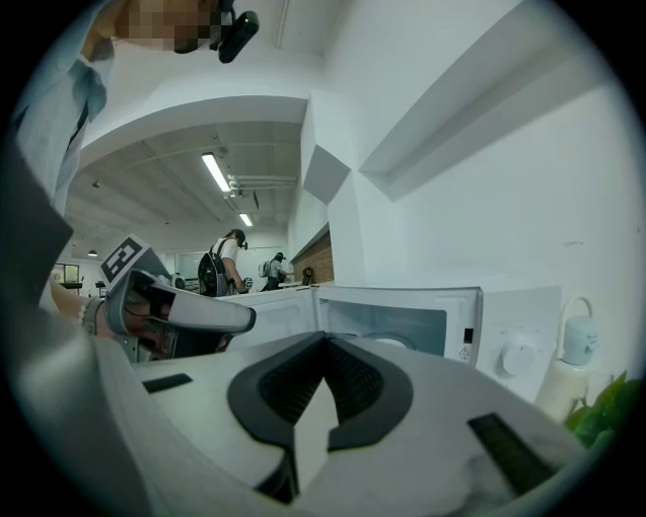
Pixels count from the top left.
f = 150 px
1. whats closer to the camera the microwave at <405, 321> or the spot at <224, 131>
The microwave at <405, 321>
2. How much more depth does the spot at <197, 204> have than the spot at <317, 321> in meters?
3.04 m
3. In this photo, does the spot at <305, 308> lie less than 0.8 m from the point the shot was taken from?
Yep
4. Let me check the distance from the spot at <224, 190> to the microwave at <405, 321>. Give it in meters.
3.38 m
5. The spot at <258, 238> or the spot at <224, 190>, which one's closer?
The spot at <224, 190>
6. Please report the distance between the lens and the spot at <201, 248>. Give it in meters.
4.00 m
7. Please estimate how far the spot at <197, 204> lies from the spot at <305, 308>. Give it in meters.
4.86 m
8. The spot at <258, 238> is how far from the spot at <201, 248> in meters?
1.84 m
